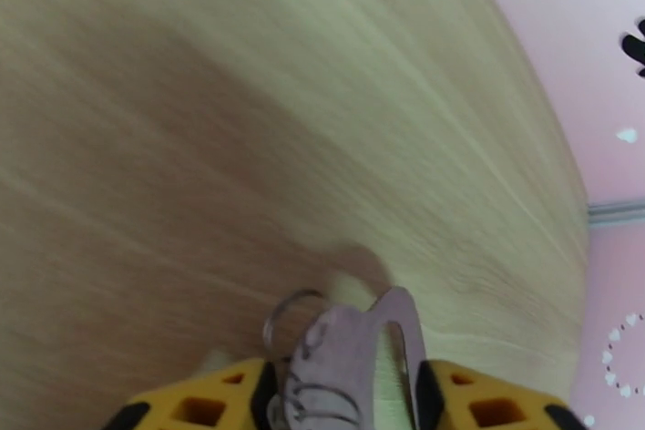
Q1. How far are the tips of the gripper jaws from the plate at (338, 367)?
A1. 0.2 in

